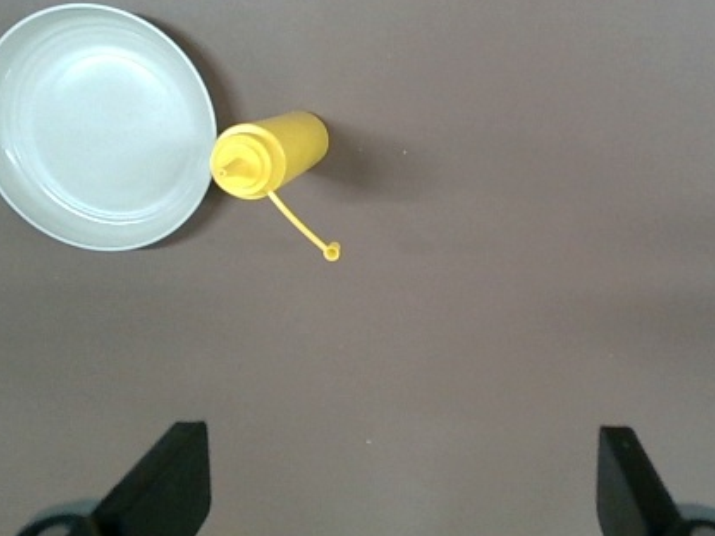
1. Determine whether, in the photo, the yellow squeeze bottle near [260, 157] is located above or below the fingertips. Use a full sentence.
The yellow squeeze bottle near [260, 157] appears above the fingertips in the photo.
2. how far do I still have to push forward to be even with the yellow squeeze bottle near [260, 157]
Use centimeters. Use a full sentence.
The along-axis distance from the fingertips to the yellow squeeze bottle near [260, 157] works out to 24.7 centimeters.
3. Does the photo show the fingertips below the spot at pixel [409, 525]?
No.
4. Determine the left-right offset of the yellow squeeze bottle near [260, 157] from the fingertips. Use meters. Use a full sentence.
The arm's lateral step to align the jaws with the yellow squeeze bottle near [260, 157] is 0.103 meters to the left.
